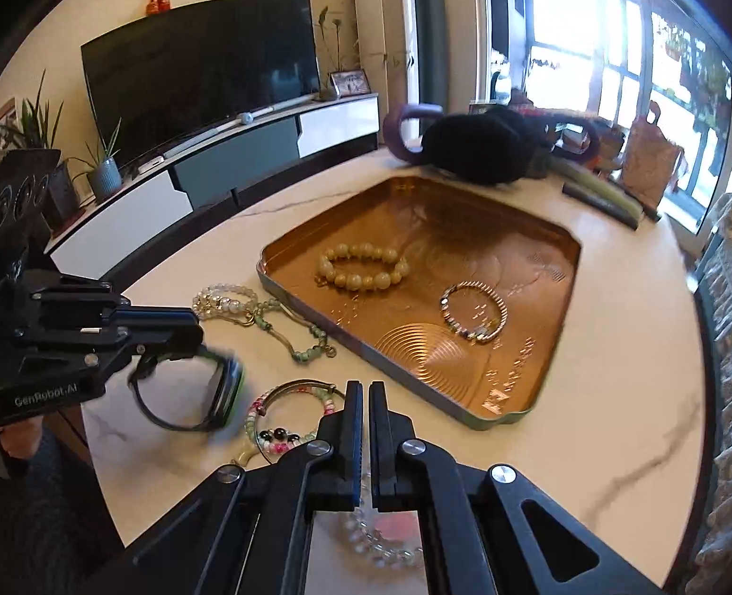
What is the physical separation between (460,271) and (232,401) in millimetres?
208

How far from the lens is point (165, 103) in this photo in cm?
76.0

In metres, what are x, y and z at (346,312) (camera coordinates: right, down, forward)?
(-0.015, 0.011, 0.223)

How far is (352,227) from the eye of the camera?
0.31 m

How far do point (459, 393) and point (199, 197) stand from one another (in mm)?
1188

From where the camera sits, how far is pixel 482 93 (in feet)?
5.16

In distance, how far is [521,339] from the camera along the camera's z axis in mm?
193

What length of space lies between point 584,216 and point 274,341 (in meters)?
0.44

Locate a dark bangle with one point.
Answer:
(192, 394)

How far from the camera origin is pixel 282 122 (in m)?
1.08

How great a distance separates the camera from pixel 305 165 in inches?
56.58

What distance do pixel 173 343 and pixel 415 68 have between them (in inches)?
76.97

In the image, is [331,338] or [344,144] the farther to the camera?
[344,144]

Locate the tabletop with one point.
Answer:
[604, 442]

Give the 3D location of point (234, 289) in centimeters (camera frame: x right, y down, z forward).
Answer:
(-12.2, -0.9, 25.1)

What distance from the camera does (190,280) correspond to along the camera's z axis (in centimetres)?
27.1

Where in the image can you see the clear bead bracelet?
(381, 541)

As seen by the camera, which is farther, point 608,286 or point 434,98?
point 434,98

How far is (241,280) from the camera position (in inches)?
10.30

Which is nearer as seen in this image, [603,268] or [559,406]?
[559,406]
